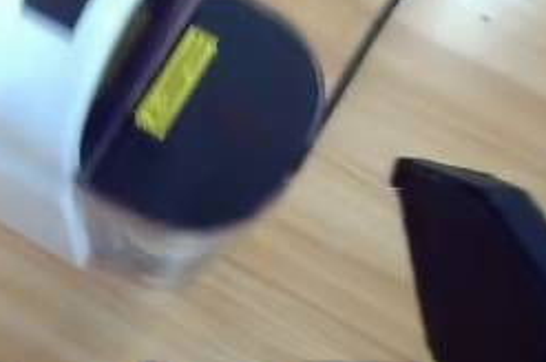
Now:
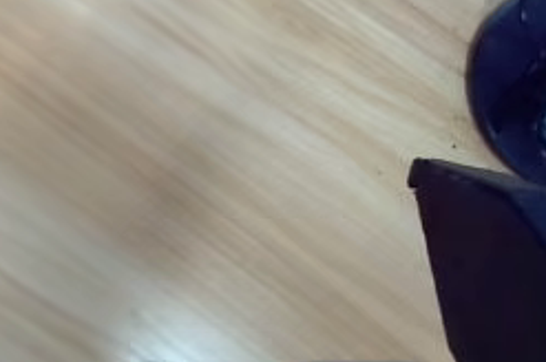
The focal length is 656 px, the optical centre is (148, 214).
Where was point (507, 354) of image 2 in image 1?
on the gripper
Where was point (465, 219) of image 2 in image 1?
on the gripper
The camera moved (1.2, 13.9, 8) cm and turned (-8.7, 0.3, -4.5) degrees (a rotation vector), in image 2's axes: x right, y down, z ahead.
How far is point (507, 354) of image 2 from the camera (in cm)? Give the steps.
In image 1: it moves with the camera, so can't triangulate
Depth by eye ≈ 9.0 cm
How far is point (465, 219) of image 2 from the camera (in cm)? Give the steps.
In image 1: it moves with the camera, so can't triangulate
Depth by eye ≈ 10.2 cm
